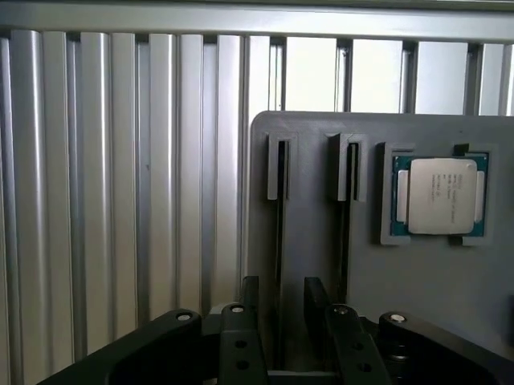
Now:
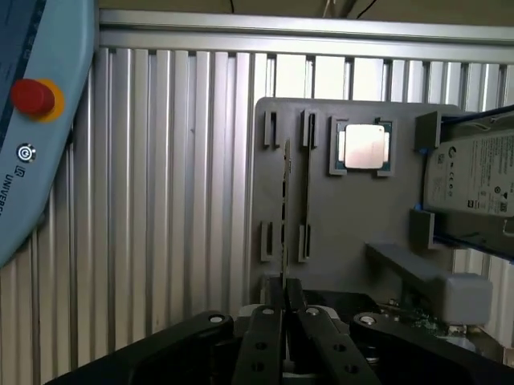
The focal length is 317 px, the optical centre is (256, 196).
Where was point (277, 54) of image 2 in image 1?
[287, 36]
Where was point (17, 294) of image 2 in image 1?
out of view
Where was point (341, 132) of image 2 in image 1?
[402, 172]
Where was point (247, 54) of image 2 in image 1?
[237, 38]
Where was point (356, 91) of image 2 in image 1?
[422, 99]
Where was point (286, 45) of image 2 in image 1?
[302, 22]
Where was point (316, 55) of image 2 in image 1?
[354, 38]
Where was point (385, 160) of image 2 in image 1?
[478, 219]
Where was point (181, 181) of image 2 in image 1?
[127, 253]
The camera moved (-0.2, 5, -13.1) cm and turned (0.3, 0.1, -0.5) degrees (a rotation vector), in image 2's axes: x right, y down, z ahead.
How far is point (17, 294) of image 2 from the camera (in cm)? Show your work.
Match in image 1: out of view, so can't triangulate
Depth ≈ 32.8 cm
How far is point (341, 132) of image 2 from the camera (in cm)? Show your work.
Match in image 1: (402, 172)
Lens distortion: small
Without the rotation = (402, 172) rotated by (-0.3, -0.1, 0.5) degrees = (401, 175)
Parallax in x = 401 − 341 = 60 px
Pixels from centre = 401 − 256 = 145 px
Depth = (focal length × move right − pixels from centre × move ahead) / parallax = (317 × (-0.2) − 145 × (-13.1)) / 60 = (-63.4 − (-1899.5)) / 60 = 1836.1 / 60 = 30.6 cm
